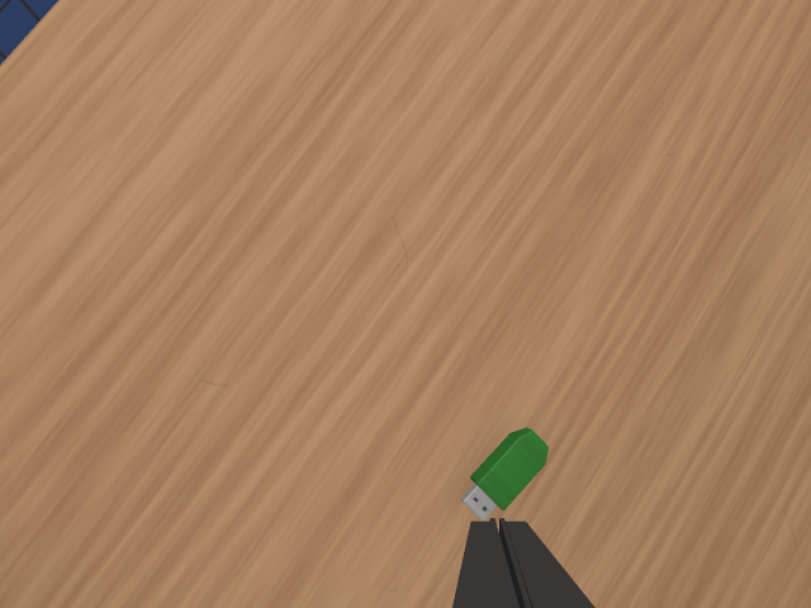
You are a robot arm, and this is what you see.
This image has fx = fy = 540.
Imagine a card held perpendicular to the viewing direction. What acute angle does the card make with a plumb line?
79 deg

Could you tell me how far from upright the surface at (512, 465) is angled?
90 deg

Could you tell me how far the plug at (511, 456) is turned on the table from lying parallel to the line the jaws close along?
44 deg

